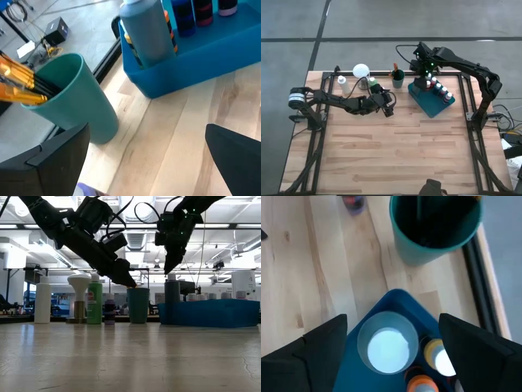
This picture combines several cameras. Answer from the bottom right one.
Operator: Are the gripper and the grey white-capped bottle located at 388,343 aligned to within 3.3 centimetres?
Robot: Yes
